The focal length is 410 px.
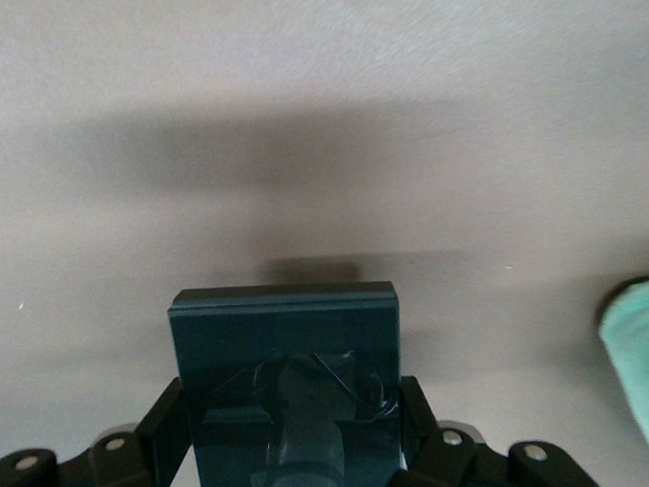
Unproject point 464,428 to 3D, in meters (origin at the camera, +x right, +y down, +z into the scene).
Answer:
(0.040, 0.053, 0.118)

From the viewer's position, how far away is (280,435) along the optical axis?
0.14 metres

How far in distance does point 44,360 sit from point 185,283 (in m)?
0.08

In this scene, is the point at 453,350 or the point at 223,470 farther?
the point at 453,350

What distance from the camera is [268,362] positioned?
0.427ft

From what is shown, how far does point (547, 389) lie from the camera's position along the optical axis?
0.18 metres

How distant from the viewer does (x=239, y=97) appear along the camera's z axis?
0.456 ft

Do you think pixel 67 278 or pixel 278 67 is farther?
pixel 67 278

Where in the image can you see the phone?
(286,378)

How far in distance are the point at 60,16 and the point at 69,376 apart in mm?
145

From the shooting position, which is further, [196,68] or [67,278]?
[67,278]

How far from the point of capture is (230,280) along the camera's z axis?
163 mm

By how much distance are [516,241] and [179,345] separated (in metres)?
0.12

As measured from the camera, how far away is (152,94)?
0.14 m

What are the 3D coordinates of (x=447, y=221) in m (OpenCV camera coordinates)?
(0.045, -0.008, 0.153)

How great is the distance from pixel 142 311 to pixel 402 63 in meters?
0.14

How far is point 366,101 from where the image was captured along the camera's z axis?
0.14 m

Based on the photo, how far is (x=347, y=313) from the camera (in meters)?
0.12
